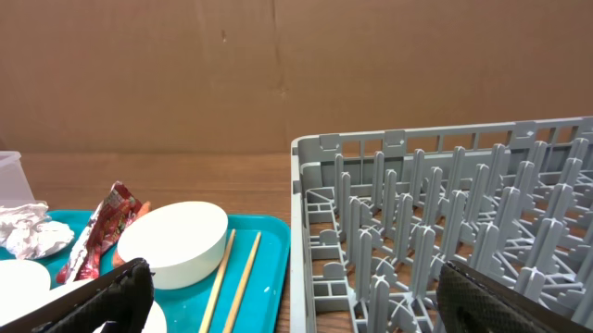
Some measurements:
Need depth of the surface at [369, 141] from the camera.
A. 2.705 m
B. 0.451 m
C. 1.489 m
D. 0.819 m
B. 0.451 m
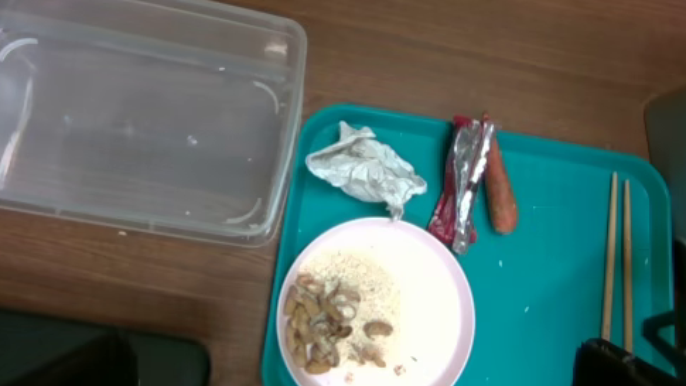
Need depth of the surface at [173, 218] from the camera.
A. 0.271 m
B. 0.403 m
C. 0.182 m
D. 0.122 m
B. 0.403 m
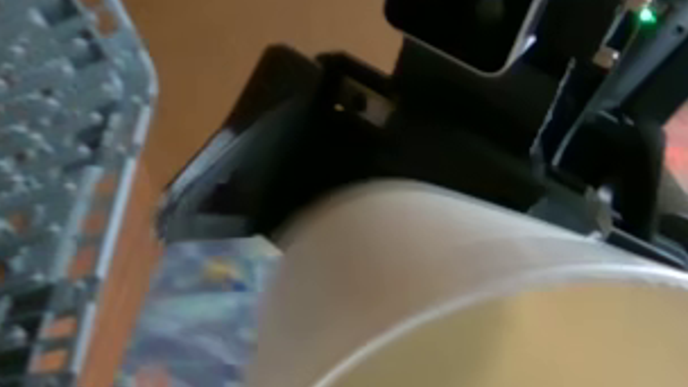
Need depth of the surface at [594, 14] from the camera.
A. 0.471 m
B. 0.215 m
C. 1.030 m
B. 0.215 m
